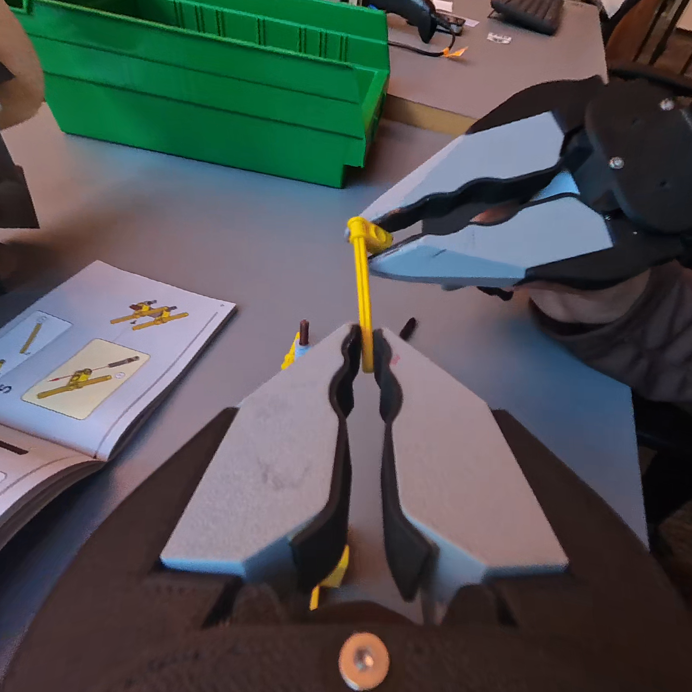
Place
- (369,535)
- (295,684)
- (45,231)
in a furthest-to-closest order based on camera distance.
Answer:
(45,231) → (369,535) → (295,684)

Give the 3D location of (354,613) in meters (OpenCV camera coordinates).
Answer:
(0.004, 0.108, 0.163)

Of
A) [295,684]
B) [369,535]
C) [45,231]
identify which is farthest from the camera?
[45,231]

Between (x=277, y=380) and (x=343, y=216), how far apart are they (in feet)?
0.965

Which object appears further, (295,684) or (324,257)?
(324,257)

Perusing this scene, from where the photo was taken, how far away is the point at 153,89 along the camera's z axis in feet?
1.201

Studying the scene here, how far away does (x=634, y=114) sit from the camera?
17.7 cm

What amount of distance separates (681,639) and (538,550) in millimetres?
19

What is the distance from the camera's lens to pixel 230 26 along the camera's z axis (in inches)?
19.55

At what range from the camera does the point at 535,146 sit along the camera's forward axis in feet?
0.571

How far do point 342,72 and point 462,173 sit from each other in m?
0.213

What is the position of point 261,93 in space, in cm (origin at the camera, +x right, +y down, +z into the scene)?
(-6.5, -19.9, 35.1)

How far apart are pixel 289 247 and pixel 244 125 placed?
0.126 metres

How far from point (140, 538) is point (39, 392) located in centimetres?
18.8

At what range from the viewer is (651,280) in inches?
9.36

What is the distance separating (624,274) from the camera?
0.163m

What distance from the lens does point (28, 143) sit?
397mm

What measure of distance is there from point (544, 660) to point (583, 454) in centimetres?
21.3

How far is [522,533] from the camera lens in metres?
0.065

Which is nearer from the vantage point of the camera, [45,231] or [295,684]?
[295,684]

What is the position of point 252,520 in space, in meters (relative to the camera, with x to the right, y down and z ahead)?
(-0.015, 0.030, 0.070)

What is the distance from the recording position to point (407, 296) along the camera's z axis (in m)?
0.306
